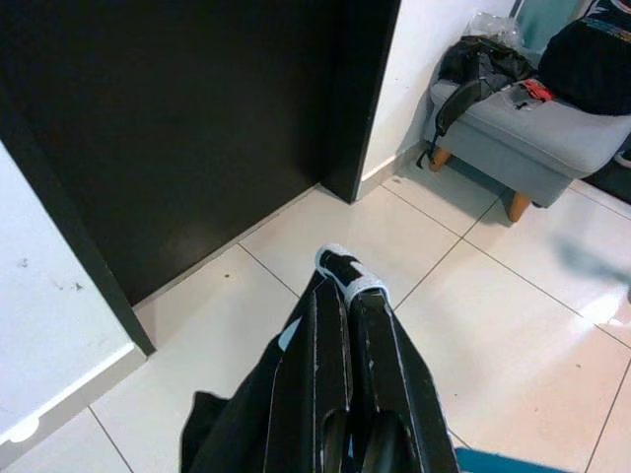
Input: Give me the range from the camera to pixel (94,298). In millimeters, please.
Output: About 703 millimeters from the camera.
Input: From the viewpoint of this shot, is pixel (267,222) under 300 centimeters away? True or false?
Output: true
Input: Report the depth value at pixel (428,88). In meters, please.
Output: It's about 1.279 meters away.
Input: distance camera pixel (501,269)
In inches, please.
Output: It's about 48.9 inches away.
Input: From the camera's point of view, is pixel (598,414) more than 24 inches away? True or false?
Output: true
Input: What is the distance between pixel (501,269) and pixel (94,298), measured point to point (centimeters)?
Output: 110.0 centimeters or so.
